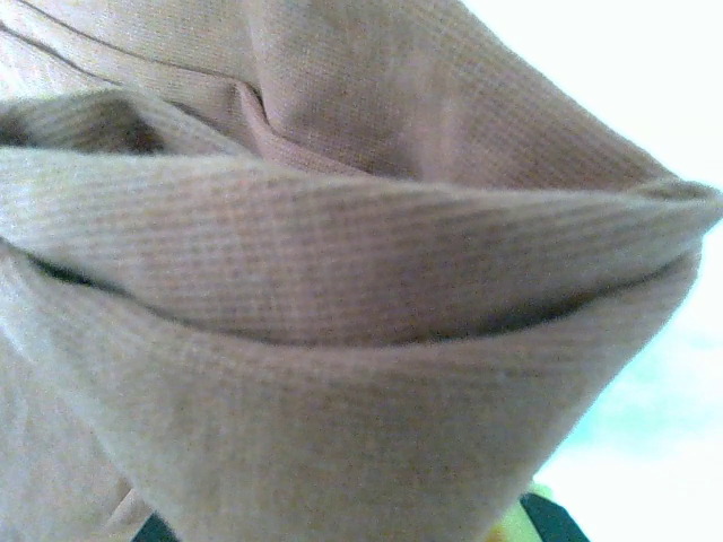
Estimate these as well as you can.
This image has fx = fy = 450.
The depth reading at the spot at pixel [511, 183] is 9.0 cm.
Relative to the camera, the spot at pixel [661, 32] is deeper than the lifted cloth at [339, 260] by 2.4 cm.
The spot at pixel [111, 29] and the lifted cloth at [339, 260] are 12.9 cm apart.
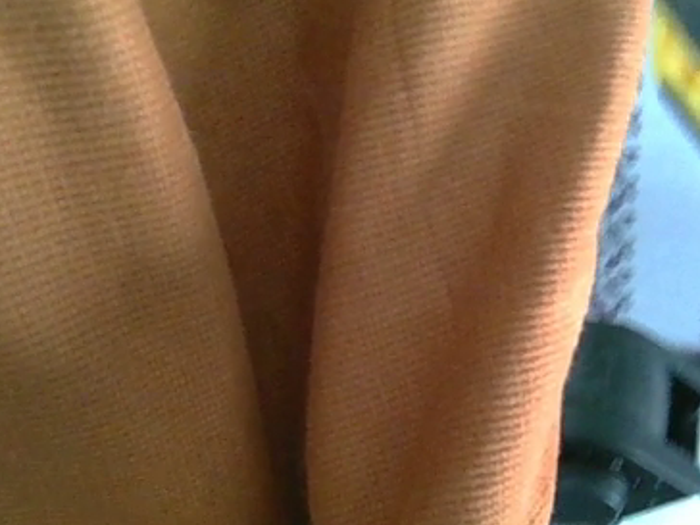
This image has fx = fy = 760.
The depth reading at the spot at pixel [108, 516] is 8.0 cm.
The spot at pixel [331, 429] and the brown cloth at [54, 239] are 3.1 cm apart.
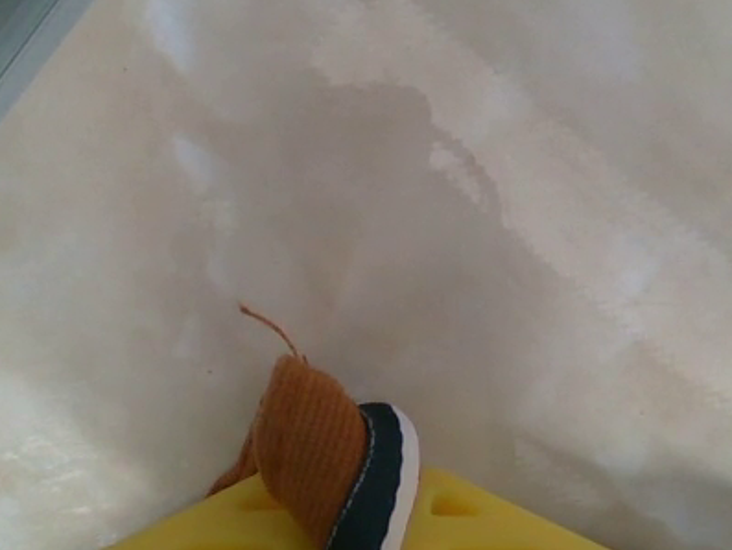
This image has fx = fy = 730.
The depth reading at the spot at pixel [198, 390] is 9.8 cm.
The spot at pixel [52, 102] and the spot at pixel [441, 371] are 6.2 cm apart.
